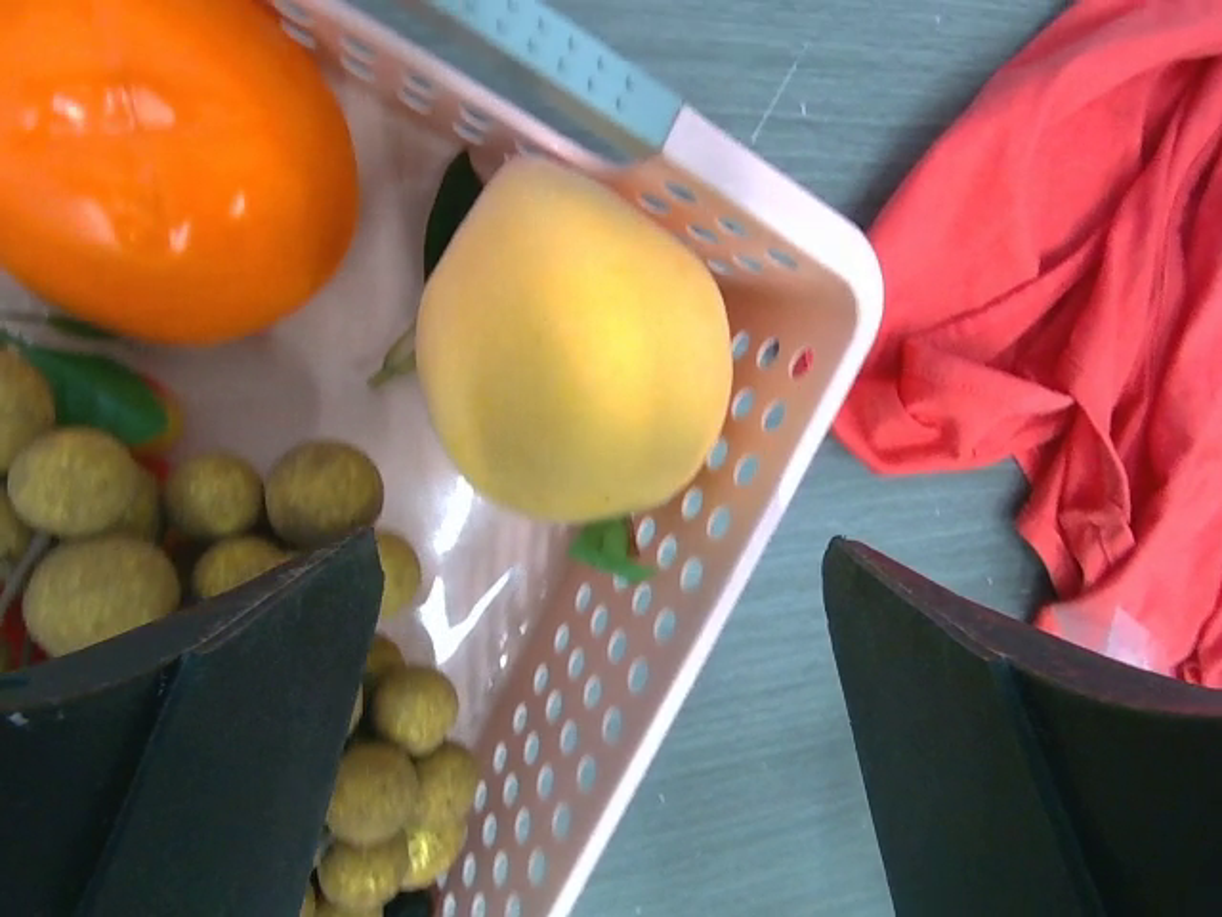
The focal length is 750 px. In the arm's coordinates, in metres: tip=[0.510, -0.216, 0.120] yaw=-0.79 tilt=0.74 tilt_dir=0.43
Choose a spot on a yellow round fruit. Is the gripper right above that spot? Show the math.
Yellow round fruit: at (575, 363)
Going straight down, the gripper lands at: (570, 516)
Offset right in the image ≈ -0.002 m
Offset up in the image ≈ 0.035 m
Image right, in the arm's axes = (cos(yaw), sin(yaw)) = (cos(-0.79), sin(-0.79)) = (0.704, -0.710)
Image up, in the arm's axes = (-sin(yaw), cos(yaw)) = (0.710, 0.704)
Move = offset right × image right + offset up × image up = -0.002 × (0.704, -0.710) + 0.035 × (0.710, 0.704) = (0.023, 0.026) m
Target = tip + move = (0.510, -0.216) + (0.023, 0.026) = (0.533, -0.190) m
Length of the move = √(0.023² + 0.026²) = 0.035 m
Lined up (within 0.02 m)? 0.035 ≥ 0.02, so no
